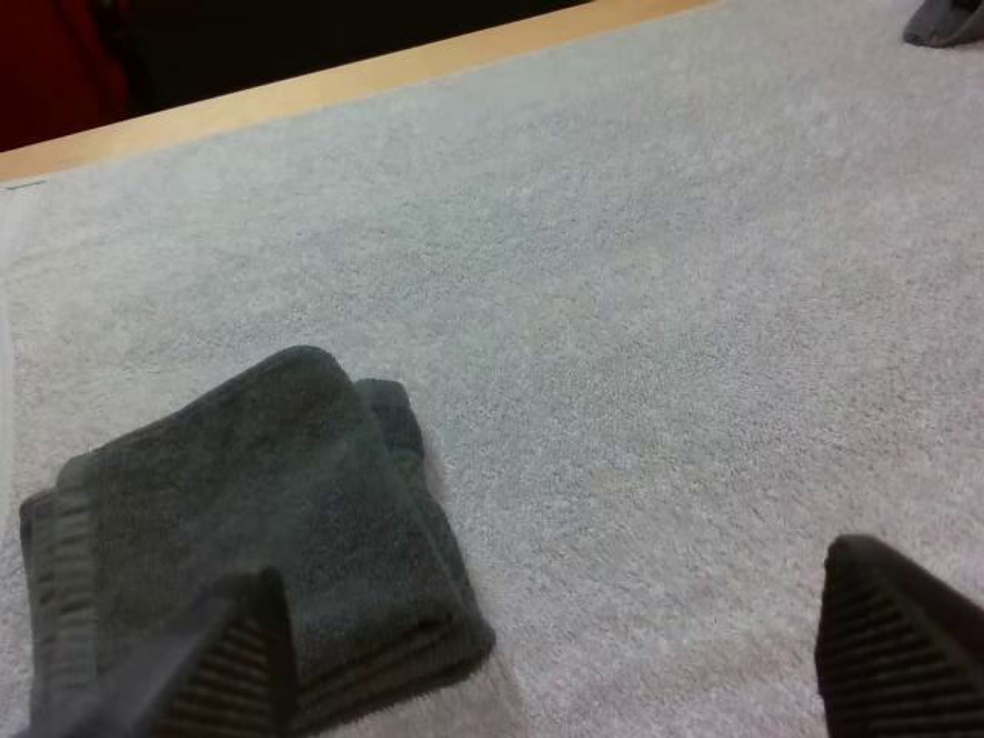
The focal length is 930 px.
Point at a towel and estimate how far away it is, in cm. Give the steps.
Position in the image: (279, 472)
Edge pixels: (34, 635), (428, 495)
Apparent span = sqrt((428 - 34)**2 + (635 - 495)**2) = 418 px
Real span ~ 15.2 cm
Depth = focal length * real span / apparent span = 930 * 15.2 / 418 = 33.8 cm
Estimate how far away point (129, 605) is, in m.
0.34
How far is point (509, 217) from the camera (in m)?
0.52
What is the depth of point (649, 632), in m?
0.34
